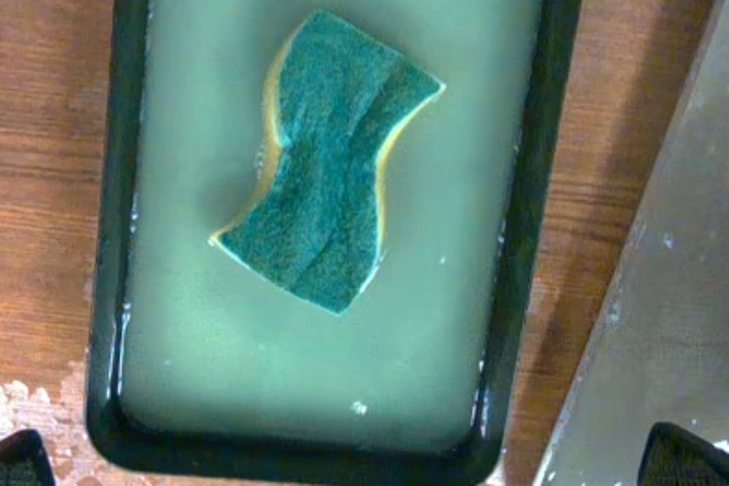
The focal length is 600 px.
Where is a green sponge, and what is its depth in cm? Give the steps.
Location: (346, 91)
Endpoints: (280, 284), (371, 38)
Span in the image = sqrt((371 - 280)^2 + (284 - 38)^2) = 262 px
Real span ≈ 11.3 cm
Distance from the camera = focal length * real span / span in the image = 600 * 11.3 / 262 = 25.9 cm
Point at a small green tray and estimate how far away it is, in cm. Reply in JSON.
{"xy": [146, 451], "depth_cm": 28.9}
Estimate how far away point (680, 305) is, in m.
0.316
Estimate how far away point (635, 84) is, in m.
0.297
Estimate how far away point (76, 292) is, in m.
0.288
